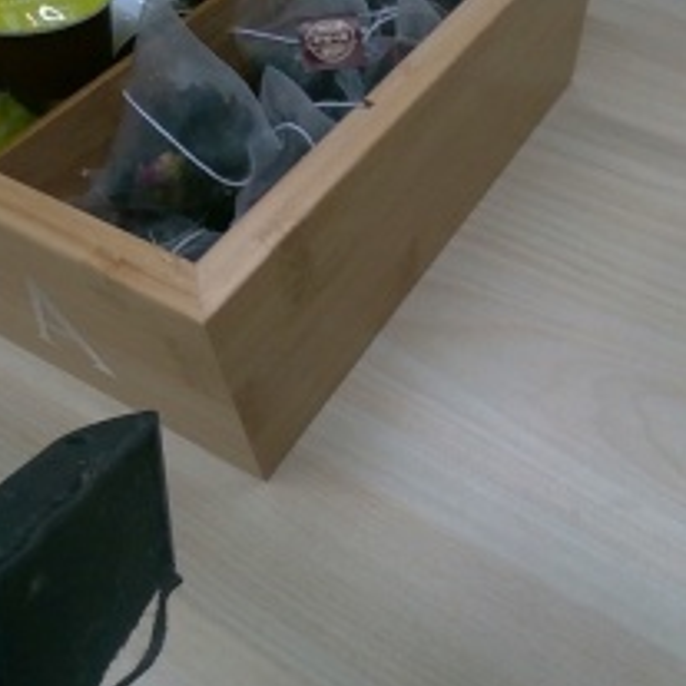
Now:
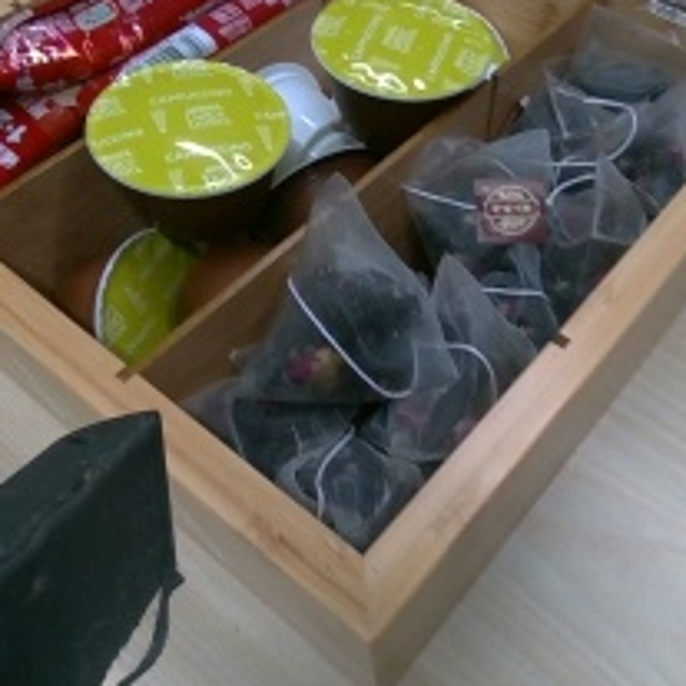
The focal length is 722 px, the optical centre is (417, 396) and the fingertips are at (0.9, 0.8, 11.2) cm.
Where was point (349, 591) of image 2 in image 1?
[184, 288]
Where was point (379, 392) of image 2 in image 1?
[221, 182]
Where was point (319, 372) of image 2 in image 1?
[163, 172]
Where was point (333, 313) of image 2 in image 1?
[166, 113]
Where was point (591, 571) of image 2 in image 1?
[454, 357]
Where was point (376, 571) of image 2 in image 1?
[206, 272]
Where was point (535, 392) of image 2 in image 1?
[345, 140]
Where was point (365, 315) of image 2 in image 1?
[196, 112]
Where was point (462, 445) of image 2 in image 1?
[281, 182]
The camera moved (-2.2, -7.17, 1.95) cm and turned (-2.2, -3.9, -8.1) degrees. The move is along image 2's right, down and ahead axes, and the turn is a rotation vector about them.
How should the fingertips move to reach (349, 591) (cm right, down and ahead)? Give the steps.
Same point in image 1: (184, 288)
Lens distortion: small
Corrected for the turn = (184, 288) rotated by (2.2, 3.9, 8.1) degrees = (255, 234)
Parallax in y = 234 − 591 = -357 px
Pixels from centre = 234 − 396 = -162 px
Depth = (focal length × move down − pixels from centre × move ahead) ÷ parallax = (722 × (-7.17) − (-162) × 1.95) ÷ (-357) = (-5176.74 − (-315.9)) ÷ (-357) = -4860.84 ÷ (-357) = 13.6 cm
Right of the camera = (x − centre x) × depth ÷ focal length = (349 − 417) × 13.6 ÷ 722 = -1.3 cm
Down from the camera = (y − centre y) × depth ÷ focal length = (591 − 396) × 13.6 ÷ 722 = 3.7 cm
Offset = (right, down, depth) − fingertips = (-1.3, 3.7, 13.6) − (0.9, 0.8, 11.2) = (-2.2, 2.9, 2.4) cm
Would the fingertips close on that exact spot? no
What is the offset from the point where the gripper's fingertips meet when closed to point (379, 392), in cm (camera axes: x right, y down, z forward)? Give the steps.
Same point in image 1: (221, 182)
Lens distortion: small
Corrected for the turn = (221, 182) rotated by (2.2, 3.9, 8.1) degrees = (304, 133)
Parallax in y = 133 − 392 = -259 px
Pixels from centre = 133 − 396 = -263 px
Depth = (focal length × move down − pixels from centre × move ahead) ÷ parallax = (722 × (-7.17) − (-263) × 1.95) ÷ (-259) = (-5176.74 − (-512.85)) ÷ (-259) = -4663.89 ÷ (-259) = 18.0 cm
Right of the camera = (x − centre x) × depth ÷ focal length = (379 − 417) × 18.0 ÷ 722 = -0.9 cm
Down from the camera = (y − centre y) × depth ÷ focal length = (392 − 396) × 18.0 ÷ 722 = -0.1 cm
Offset = (right, down, depth) − fingertips = (-0.9, -0.1, 18.0) − (0.9, 0.8, 11.2) = (-1.8, -0.9, 6.8) cm
Would the fingertips close on that exact spot? no
